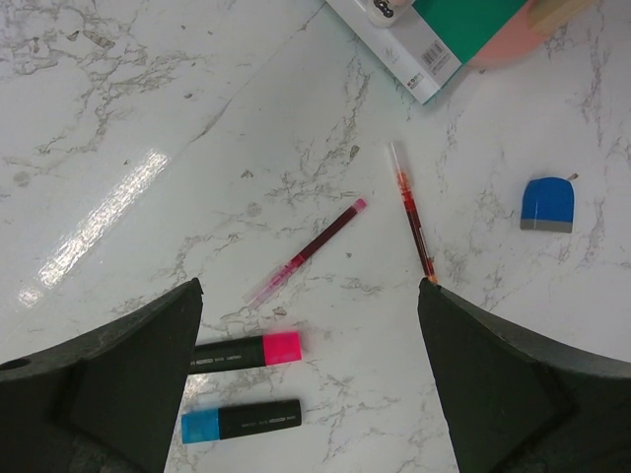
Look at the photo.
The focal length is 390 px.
From where the picture was taken, the point at x=264, y=370 is about 35.4 centimetres away.
The real-world distance between the point at x=227, y=387 and the point at x=558, y=248 is approximately 35.4 centimetres.
The point at x=207, y=266 and the point at x=49, y=239 sit about 13.4 centimetres from each other.
Seen from the camera, of the point at x=49, y=239 and the point at x=558, y=248 the further one is the point at x=558, y=248.
The z-distance from the camera to the point at x=237, y=93 is 34.2 centimetres.
The distance between the lens and the point at x=207, y=266 is 34.4 centimetres.
The depth of the point at x=227, y=387 is 35.0 centimetres.
Relative to the camera, the point at x=315, y=368 sits at a depth of 36.0 centimetres.
